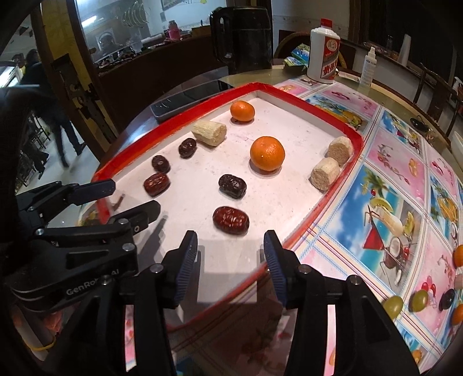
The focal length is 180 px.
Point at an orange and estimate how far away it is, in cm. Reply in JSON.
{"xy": [267, 151], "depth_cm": 16.6}
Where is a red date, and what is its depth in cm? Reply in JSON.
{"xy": [229, 219], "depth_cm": 14.4}
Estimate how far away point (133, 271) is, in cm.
8.2
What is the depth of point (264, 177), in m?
0.186
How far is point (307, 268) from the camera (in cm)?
7.5
